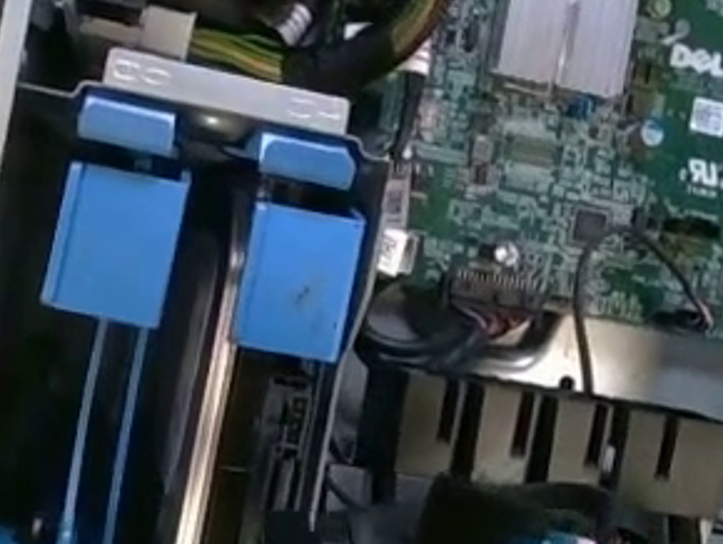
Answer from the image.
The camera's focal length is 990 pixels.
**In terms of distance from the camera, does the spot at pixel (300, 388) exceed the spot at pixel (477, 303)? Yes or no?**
no

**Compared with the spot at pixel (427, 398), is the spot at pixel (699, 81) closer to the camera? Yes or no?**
no

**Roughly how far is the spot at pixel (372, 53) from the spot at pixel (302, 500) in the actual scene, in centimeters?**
11.6 centimeters

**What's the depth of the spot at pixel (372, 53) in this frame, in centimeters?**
24.8 centimeters

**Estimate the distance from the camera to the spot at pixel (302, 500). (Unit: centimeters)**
18.8 centimeters

